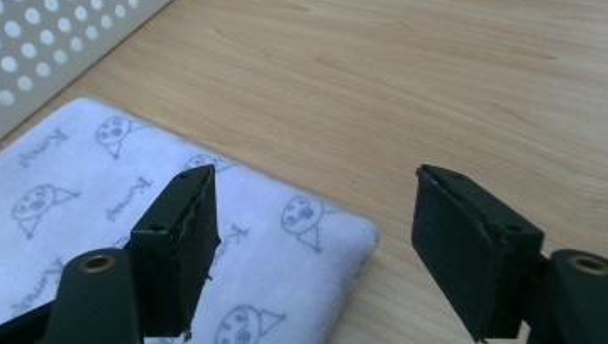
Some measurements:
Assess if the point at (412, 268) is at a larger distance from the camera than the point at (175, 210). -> yes
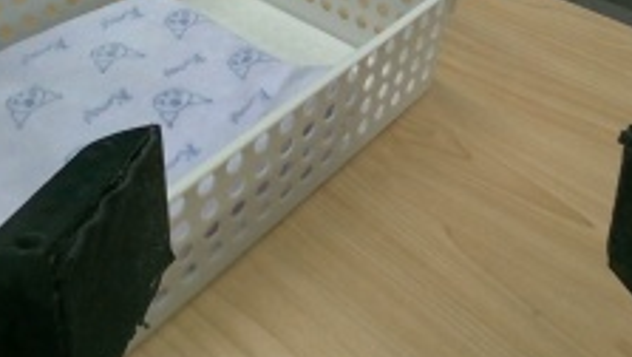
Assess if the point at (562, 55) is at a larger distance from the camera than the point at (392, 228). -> yes
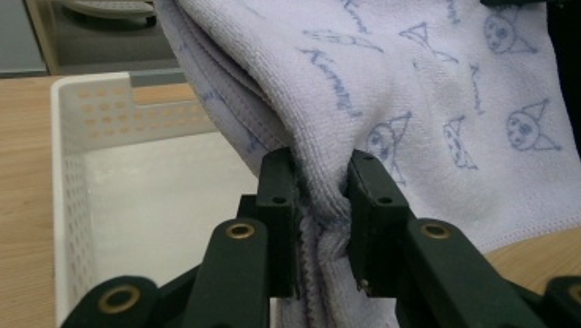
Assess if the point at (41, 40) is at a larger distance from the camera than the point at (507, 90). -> yes
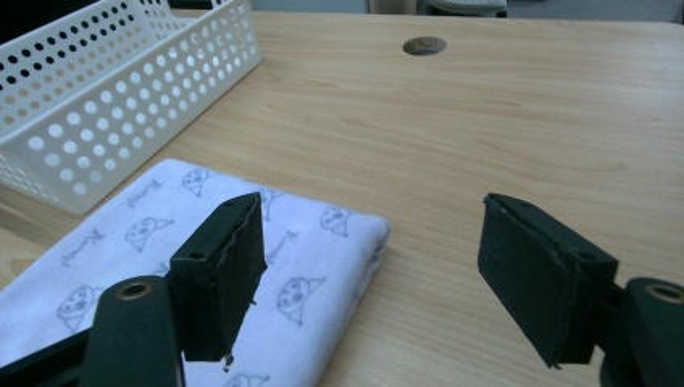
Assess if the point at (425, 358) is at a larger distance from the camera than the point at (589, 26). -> no
